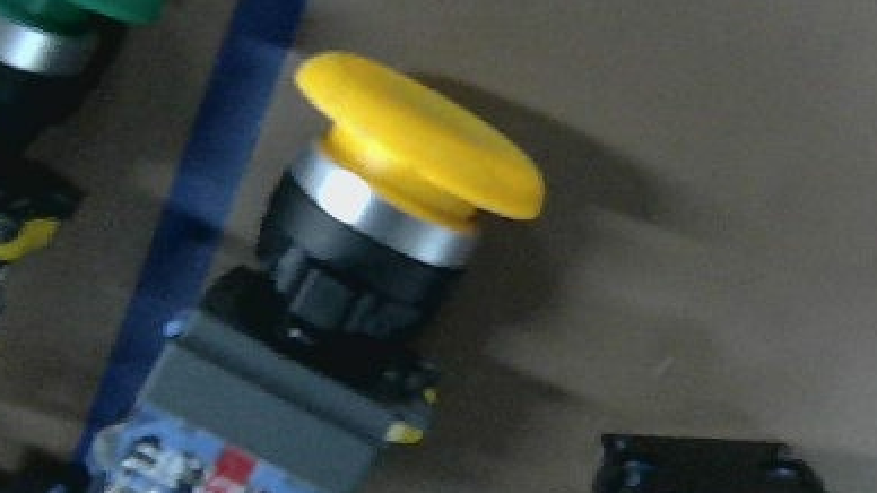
how long is the yellow-capped button at (x=439, y=163) actually, not in the image
In cm, please. Round it.
Answer:
~4 centimeters
